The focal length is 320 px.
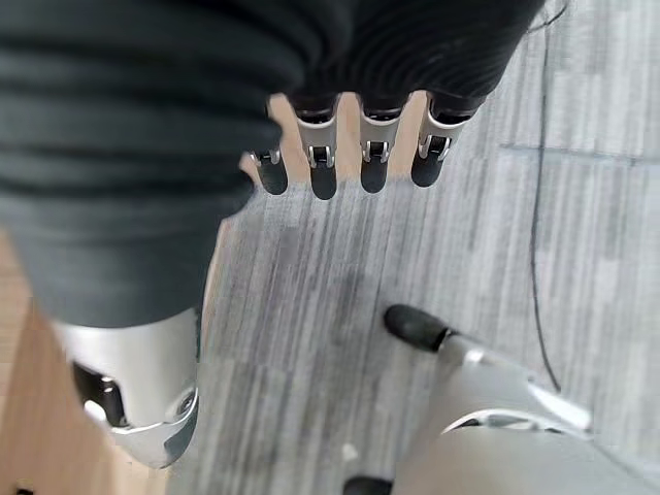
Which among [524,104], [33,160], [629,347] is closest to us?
[33,160]

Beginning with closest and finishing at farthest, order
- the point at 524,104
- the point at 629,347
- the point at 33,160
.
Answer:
1. the point at 33,160
2. the point at 629,347
3. the point at 524,104

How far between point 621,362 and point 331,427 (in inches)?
19.88

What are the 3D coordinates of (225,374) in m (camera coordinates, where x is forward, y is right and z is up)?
(0.646, -0.174, -0.224)

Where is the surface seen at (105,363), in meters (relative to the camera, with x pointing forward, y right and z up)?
(0.068, -0.043, -0.021)

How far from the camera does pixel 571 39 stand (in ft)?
2.02

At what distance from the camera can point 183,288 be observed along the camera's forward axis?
0.223ft

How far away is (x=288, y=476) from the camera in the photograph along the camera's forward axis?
0.60 m

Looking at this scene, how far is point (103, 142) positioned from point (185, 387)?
2.53 inches

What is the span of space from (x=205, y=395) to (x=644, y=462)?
0.77 meters

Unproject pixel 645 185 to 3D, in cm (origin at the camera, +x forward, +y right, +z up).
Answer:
(56.6, 58.3, 13.4)

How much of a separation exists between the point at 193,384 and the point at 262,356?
22.47 inches

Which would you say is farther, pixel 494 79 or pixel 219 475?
pixel 219 475

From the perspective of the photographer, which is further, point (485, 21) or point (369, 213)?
point (369, 213)

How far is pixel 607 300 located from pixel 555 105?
365 millimetres

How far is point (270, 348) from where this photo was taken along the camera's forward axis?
63.8 centimetres

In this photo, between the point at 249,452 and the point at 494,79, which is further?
the point at 249,452

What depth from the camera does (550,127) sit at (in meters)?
0.60

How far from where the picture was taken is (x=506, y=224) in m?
0.60

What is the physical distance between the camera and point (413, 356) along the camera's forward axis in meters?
0.59

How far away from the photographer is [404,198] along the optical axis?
630 millimetres

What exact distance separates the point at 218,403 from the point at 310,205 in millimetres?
433

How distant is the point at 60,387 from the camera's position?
24.22 inches
